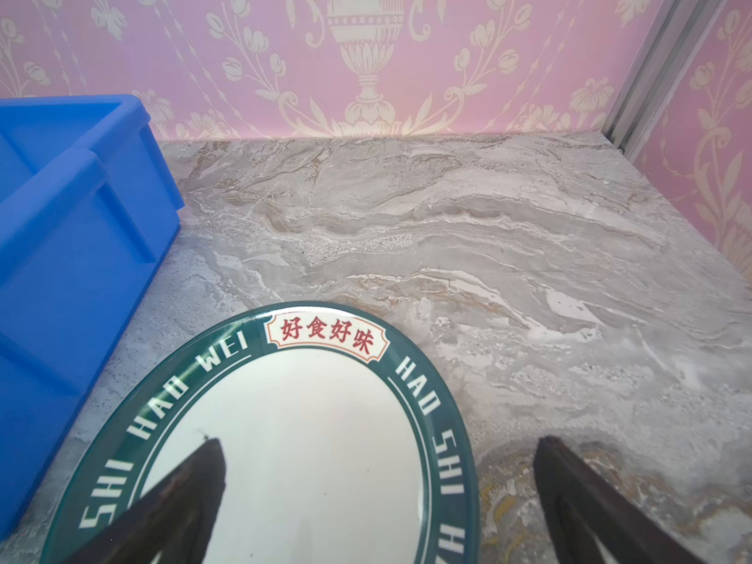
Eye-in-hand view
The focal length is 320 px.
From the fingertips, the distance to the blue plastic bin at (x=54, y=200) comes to 177 millimeters.
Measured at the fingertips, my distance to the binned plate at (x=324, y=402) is 90 millimeters.
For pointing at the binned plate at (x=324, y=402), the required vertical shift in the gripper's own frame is down.
